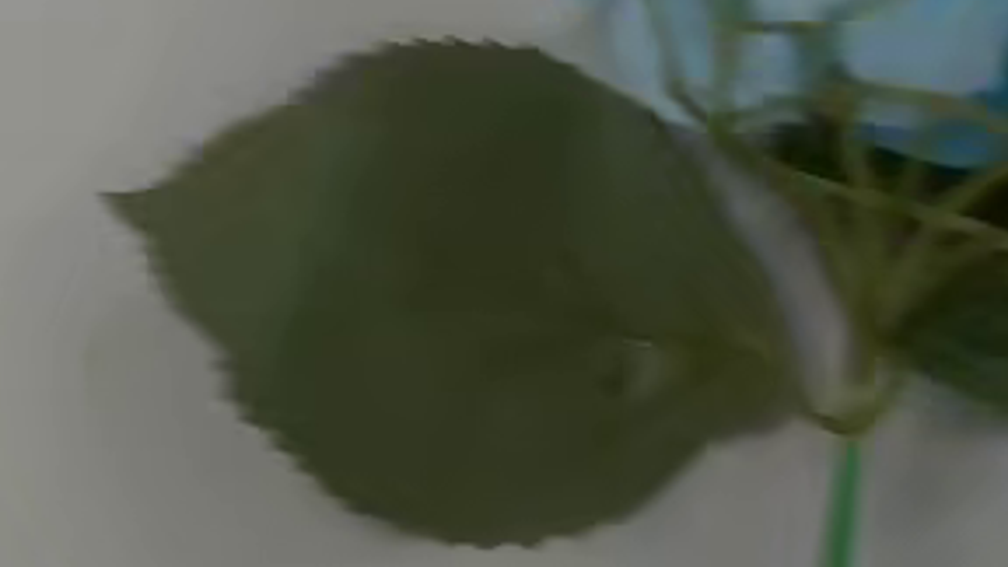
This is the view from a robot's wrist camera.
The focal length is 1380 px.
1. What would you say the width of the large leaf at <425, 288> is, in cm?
8.8 cm
